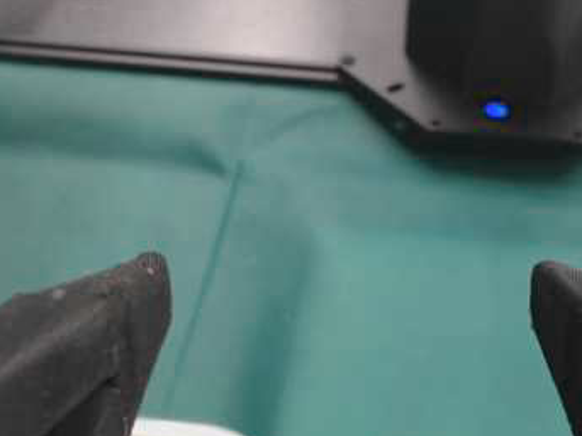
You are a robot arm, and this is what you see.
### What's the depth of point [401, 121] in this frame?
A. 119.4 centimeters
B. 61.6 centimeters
B

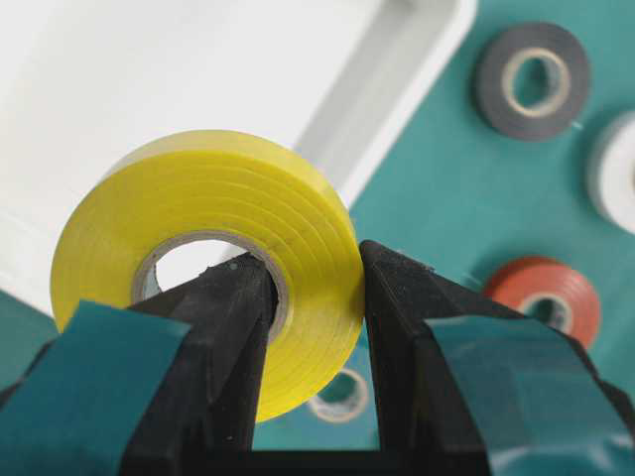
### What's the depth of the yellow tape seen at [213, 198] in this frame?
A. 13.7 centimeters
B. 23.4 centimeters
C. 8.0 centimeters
A

